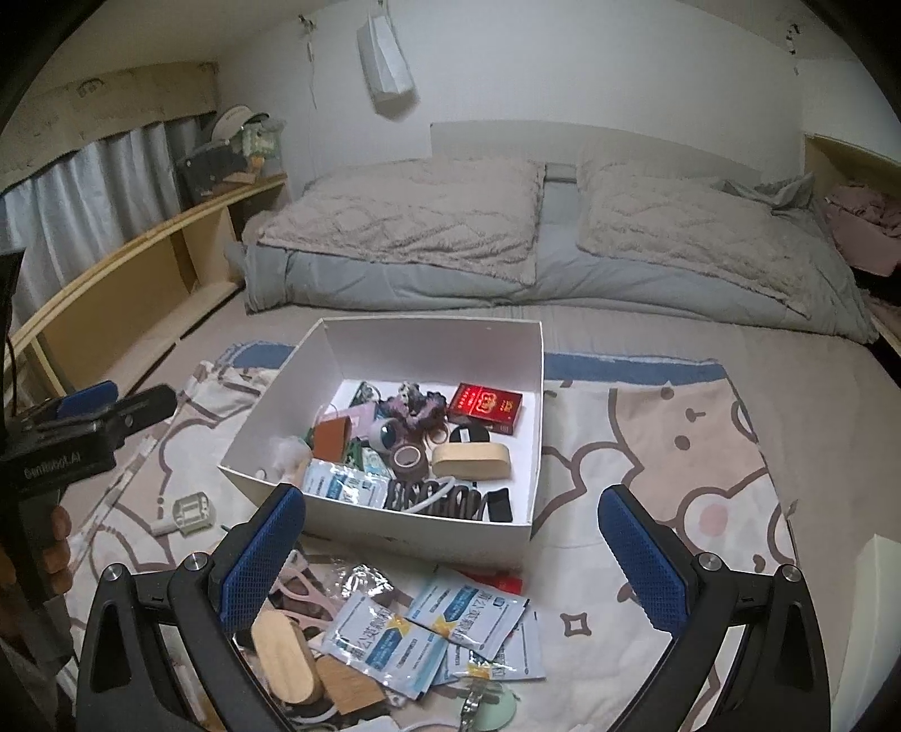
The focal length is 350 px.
real length of the red packet?
A) 0.417m
B) 0.150m
C) 0.250m
D) 0.090m
Answer: D
What's the straight distance from the small metal case at 192,513 over to the tan oval case at 472,459?
A) 0.381m
B) 0.252m
Answer: A
From this vantage point, how far off is the white cardboard box?
A) 0.484m
B) 1.364m
C) 0.813m
D) 2.290m
Answer: A
